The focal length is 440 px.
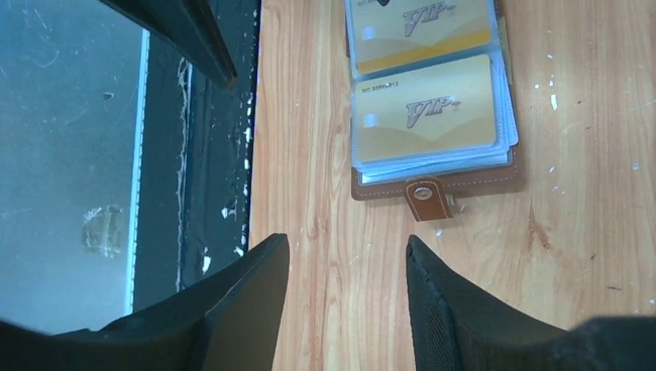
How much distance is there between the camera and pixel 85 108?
0.443m

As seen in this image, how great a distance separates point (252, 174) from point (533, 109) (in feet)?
0.672

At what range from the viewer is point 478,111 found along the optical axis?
239mm

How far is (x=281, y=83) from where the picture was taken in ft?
1.088

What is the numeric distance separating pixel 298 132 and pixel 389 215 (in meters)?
0.093

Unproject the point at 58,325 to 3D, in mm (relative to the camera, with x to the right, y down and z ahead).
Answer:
(-260, 136, 438)

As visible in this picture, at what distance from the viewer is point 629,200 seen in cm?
21.4

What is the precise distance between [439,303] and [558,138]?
0.619 ft

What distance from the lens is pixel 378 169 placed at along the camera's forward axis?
266mm

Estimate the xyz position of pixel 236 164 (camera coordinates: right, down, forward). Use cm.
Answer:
(-7.0, -1.6, 34.7)

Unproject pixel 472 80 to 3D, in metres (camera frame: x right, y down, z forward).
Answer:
(0.084, -0.061, 0.245)

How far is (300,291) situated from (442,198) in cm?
13.1

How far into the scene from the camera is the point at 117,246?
404 mm

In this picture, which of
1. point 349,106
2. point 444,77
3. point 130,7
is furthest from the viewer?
point 349,106

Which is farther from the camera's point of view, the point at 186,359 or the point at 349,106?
the point at 349,106

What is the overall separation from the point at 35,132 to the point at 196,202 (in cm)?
24.5

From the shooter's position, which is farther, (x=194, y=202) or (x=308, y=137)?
(x=194, y=202)

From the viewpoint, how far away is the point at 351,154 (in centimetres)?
27.7

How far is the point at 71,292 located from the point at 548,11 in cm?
46.5

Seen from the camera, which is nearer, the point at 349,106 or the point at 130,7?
the point at 130,7

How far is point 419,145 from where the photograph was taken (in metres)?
0.254

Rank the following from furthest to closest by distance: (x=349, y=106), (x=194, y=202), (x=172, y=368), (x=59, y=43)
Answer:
1. (x=59, y=43)
2. (x=194, y=202)
3. (x=349, y=106)
4. (x=172, y=368)

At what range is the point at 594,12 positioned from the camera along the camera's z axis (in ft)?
0.749
